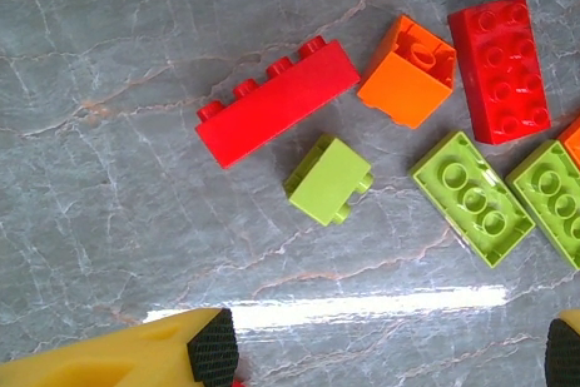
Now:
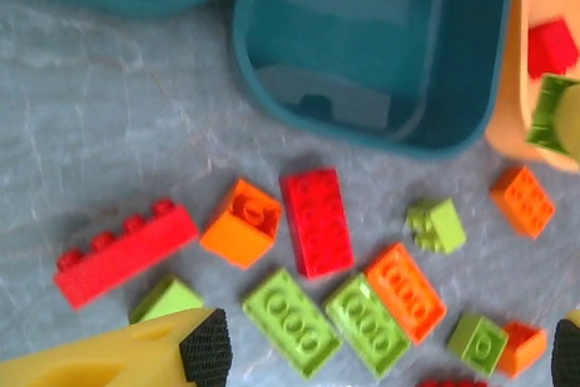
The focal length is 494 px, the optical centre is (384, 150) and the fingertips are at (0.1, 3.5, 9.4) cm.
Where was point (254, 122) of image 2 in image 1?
out of view
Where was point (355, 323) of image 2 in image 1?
[547, 203]
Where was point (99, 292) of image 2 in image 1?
[248, 154]
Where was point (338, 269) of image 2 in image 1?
[528, 134]
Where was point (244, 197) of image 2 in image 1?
[410, 36]
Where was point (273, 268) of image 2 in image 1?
[447, 131]
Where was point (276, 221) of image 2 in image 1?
[451, 66]
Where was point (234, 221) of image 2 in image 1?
[398, 68]
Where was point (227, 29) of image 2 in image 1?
out of view
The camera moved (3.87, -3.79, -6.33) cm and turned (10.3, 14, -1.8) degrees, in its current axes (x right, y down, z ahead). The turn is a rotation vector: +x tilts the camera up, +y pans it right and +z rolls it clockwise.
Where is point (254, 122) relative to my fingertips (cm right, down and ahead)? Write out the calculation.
Match in image 1: out of view, so can't triangulate
Depth by eye: about 30.1 cm
Right of the camera = (x - centre x) * depth / focal length = (254 - 384) * 30.1 / 494 = -7.9 cm
Down from the camera = (y - centre y) * depth / focal length = (122 - 150) * 30.1 / 494 = -1.7 cm
Offset = (right, down, depth) - fingertips = (-7.9, -1.7, 30.1) - (0.1, 3.5, 9.4) = (-8.0, -5.2, 20.7) cm
Between the fingers? no
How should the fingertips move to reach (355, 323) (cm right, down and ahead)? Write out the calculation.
Match in image 1: (547, 203)
Lens distortion: small
Without the rotation = (547, 203) rotated by (-10.3, -14, 1.8) degrees = (421, 294)
Disparity in x = 421 - 355 = 66 px
Pixels from centre = 421 - 384 = 37 px
Depth = (focal length * move right - pixels from centre * move ahead) / disparity = (494 * 3.87 - 37 * (-6.33)) / 66 = (1911.78 - (-234.21)) / 66 = 2145.99 / 66 = 32.5 cm
Right of the camera = (x - centre x) * depth / focal length = (355 - 384) * 32.5 / 494 = -1.9 cm
Down from the camera = (y - centre y) * depth / focal length = (323 - 150) * 32.5 / 494 = 11.4 cm
Offset = (right, down, depth) - fingertips = (-1.9, 11.4, 32.5) - (0.1, 3.5, 9.4) = (-2.0, 7.9, 23.1) cm
Between the fingers? no
